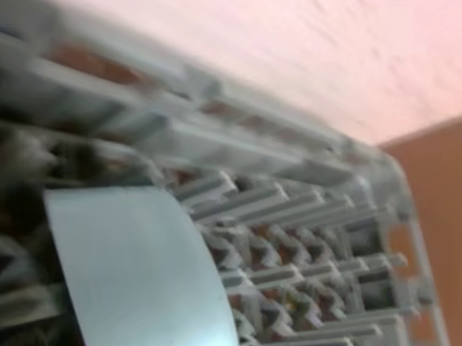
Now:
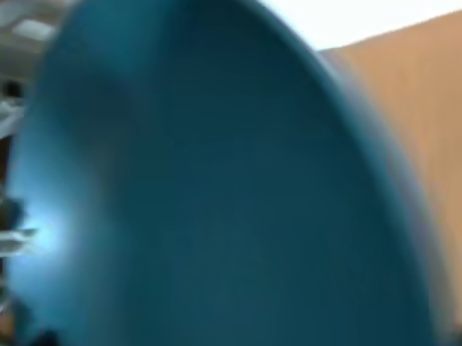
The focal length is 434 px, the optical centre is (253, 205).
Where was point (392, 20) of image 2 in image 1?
[459, 110]
